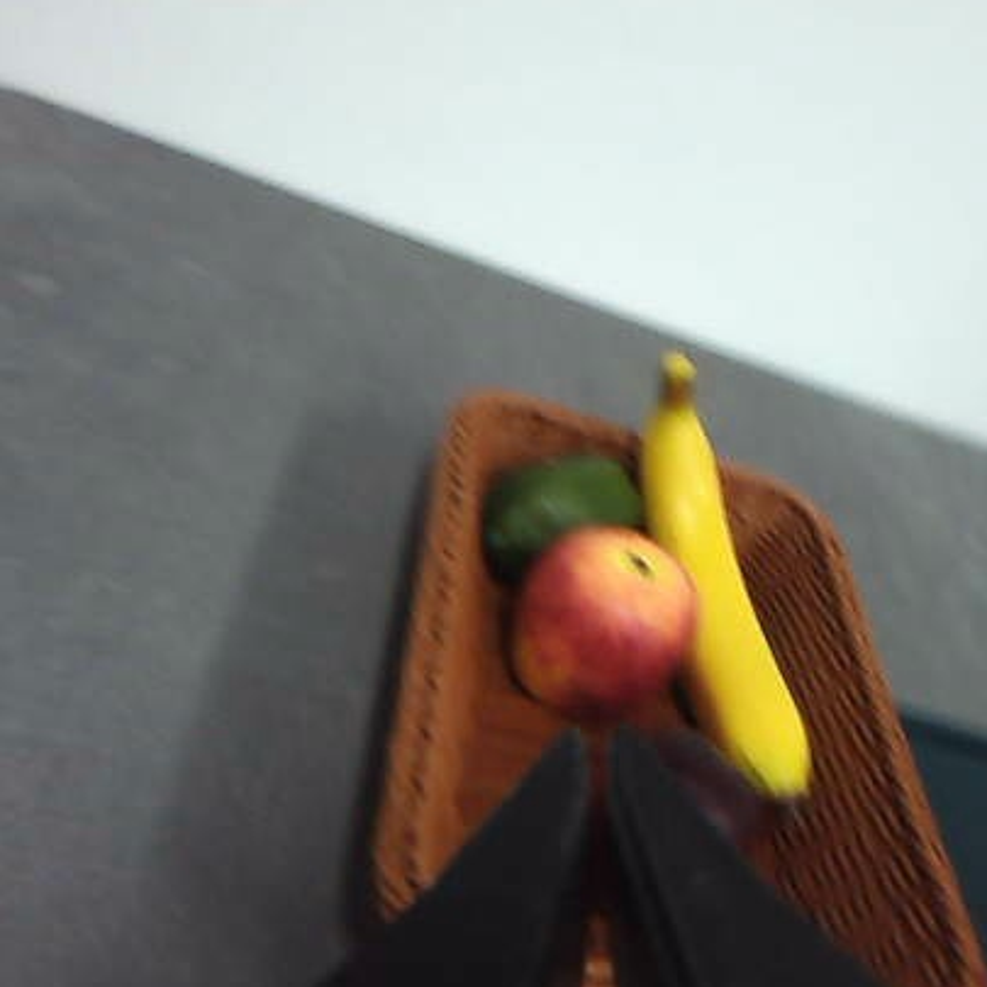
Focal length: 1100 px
For the banana to come late in a sideways sweep across the picture, which side should the sweep start on, left or right?
left
Slicing the image top to bottom at a point between the banana and the green fruit at (544,500), would the banana be in the left or right half?
right
If the brown wicker basket at (859,859) were shoved to the right across the picture, would it head toward the middle or the edge?
the edge
In OpenGL-style texture coordinates with v = 0 at the bottom of the image, which has the greater v, the green fruit at (544,500) or the banana?
the green fruit
